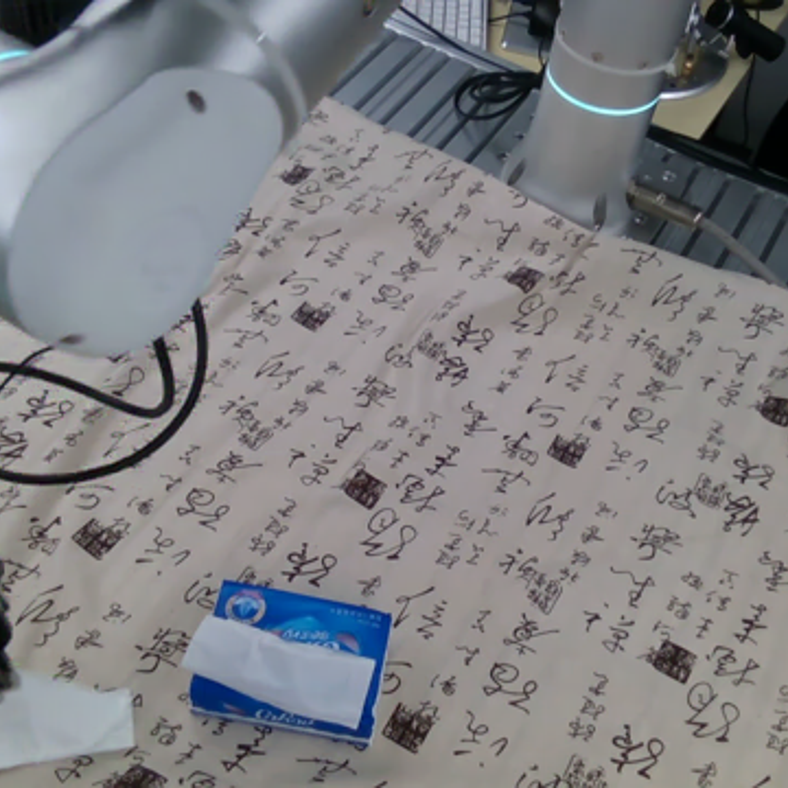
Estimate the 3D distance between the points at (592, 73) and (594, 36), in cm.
3.9
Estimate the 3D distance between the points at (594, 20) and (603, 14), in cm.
1.2
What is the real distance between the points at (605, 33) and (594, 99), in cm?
7.3
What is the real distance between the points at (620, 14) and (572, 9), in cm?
5.7
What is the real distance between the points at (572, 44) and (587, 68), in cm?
2.8
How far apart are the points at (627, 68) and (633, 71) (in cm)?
0.8
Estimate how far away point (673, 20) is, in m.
0.948
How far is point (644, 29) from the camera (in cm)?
94.4
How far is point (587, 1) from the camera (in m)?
0.951
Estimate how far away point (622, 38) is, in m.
0.952
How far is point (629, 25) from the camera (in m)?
0.941
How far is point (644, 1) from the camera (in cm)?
92.2
